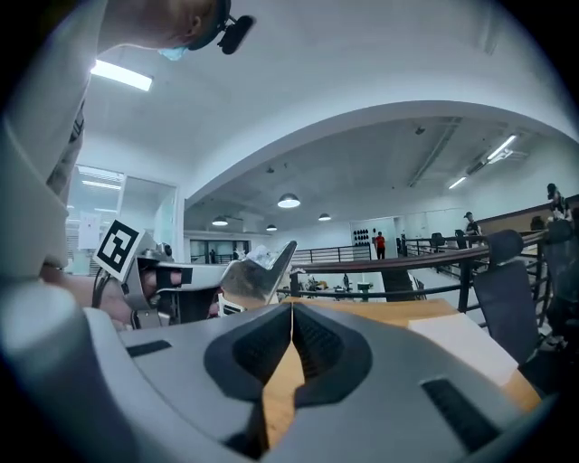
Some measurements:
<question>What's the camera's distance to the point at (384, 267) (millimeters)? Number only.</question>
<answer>751</answer>
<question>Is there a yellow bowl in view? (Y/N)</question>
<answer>N</answer>
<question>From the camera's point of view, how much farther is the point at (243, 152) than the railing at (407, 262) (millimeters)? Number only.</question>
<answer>662</answer>
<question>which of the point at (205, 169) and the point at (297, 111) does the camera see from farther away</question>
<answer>point at (205, 169)</answer>
